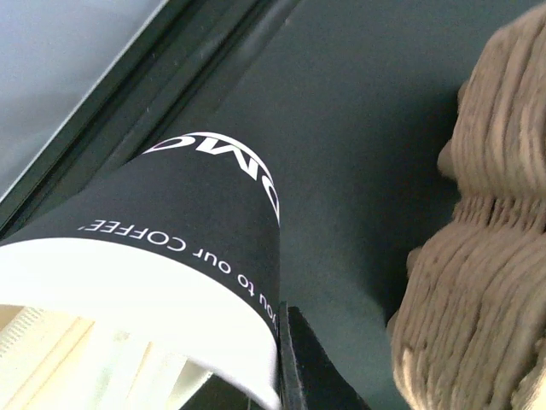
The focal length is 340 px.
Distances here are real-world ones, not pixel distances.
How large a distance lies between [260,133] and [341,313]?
119 millimetres

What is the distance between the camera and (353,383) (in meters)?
0.210

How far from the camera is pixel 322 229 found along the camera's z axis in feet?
0.665

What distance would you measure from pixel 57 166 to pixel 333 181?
17.2cm

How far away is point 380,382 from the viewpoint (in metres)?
0.213

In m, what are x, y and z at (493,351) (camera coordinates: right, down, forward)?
(0.074, 0.049, 0.112)

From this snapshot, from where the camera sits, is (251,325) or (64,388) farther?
(64,388)

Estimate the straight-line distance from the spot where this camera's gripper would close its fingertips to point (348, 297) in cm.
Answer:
12.3

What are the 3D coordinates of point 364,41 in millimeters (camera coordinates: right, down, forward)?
(56, -102, 203)

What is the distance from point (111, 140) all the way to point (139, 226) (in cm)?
16.6

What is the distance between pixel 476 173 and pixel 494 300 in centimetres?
6.6

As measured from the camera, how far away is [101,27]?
0.180m

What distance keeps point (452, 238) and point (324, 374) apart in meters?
0.130

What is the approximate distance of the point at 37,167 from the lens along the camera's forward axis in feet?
0.674

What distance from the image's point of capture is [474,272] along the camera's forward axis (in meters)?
0.133

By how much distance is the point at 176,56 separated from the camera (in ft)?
0.689

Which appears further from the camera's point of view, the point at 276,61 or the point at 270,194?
the point at 276,61

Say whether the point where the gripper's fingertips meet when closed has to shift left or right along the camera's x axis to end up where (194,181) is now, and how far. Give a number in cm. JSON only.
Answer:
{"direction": "left", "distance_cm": 2.2}

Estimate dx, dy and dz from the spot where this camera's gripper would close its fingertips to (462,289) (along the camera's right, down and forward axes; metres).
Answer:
(0.076, 0.000, 0.039)

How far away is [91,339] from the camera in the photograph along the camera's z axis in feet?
0.328

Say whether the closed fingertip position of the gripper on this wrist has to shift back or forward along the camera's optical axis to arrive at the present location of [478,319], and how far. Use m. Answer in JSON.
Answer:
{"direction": "forward", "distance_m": 0.030}

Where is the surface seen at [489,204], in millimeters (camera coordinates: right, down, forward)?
(103, -2, 158)

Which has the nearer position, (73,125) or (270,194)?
(270,194)

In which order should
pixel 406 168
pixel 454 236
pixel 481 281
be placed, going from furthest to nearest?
pixel 406 168, pixel 454 236, pixel 481 281

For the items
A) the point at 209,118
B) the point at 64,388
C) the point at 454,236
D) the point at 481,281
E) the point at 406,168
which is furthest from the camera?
the point at 406,168

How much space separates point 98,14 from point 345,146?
15.3cm

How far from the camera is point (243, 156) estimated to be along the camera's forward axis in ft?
0.394
